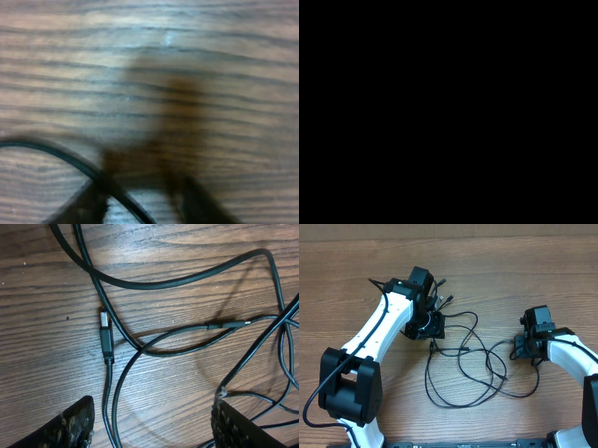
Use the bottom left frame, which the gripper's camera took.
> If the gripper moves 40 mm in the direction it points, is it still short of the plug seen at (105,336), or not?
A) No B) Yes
B
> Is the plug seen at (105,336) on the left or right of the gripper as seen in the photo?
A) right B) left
B
